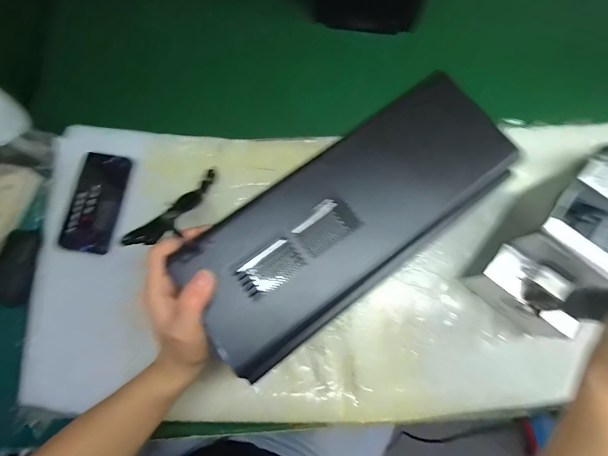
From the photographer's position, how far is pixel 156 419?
337 millimetres

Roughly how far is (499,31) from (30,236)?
924 millimetres

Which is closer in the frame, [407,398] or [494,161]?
[494,161]

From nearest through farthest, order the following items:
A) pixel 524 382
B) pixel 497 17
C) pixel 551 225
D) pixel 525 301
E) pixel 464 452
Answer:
pixel 551 225 < pixel 525 301 < pixel 524 382 < pixel 497 17 < pixel 464 452

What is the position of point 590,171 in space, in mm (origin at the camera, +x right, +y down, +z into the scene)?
(336, -67, 391)

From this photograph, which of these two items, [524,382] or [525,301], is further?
[524,382]

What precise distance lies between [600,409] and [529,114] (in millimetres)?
614

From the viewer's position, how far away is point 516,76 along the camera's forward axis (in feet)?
2.256

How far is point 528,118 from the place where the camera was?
2.274 feet

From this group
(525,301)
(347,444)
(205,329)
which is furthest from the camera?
(347,444)

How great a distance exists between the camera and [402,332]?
1.579 ft

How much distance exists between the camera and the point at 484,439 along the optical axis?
0.959 metres

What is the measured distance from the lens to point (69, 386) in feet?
1.489

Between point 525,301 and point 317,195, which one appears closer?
point 317,195

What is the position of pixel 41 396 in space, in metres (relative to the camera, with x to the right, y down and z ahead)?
(-0.353, 0.227, 0.449)

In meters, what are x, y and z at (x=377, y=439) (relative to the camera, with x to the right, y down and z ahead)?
(0.127, 0.365, 0.575)

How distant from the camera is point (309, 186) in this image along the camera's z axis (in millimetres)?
324

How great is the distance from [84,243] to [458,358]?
56.7 cm

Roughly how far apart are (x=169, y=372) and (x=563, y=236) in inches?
17.32

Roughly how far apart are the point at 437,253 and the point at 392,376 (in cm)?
19.3

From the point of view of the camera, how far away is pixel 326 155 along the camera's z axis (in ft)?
1.085

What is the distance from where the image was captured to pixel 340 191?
0.323 metres

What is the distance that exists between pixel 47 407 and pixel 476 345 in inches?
23.58
